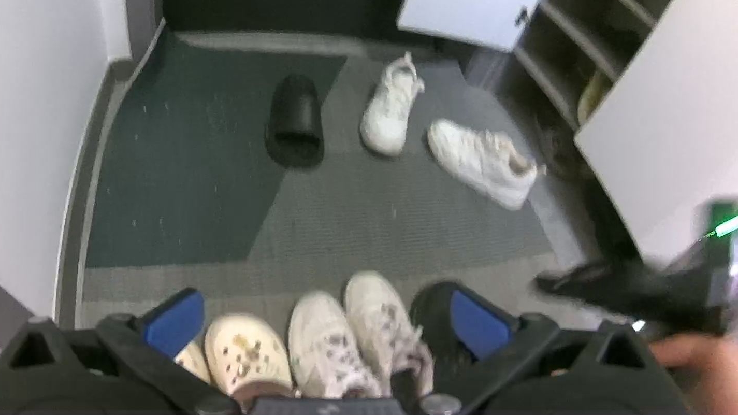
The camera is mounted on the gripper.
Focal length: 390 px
Prompt: Could you estimate how far the white sneaker seen at (384, 126) is from the camera (centimeters)?
Response: 83.3

Prompt: What would you say the width of the white sneaker seen at (384, 126) is (centimeters)?
Response: 9.4

